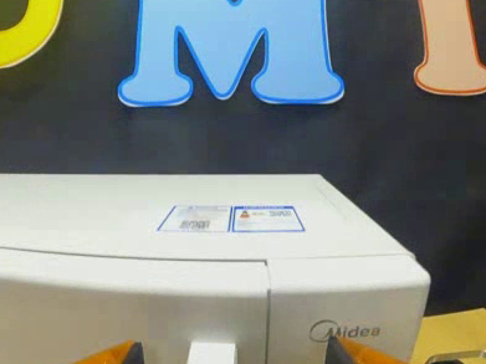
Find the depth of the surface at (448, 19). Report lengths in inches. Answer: 23.0 in
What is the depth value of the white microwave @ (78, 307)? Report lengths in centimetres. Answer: 14.7 cm
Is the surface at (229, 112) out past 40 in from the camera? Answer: no
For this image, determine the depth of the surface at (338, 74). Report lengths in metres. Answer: 0.607 m
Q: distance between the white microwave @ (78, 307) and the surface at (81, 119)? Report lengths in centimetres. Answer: 52.5 cm
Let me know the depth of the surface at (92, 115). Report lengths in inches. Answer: 23.8 in
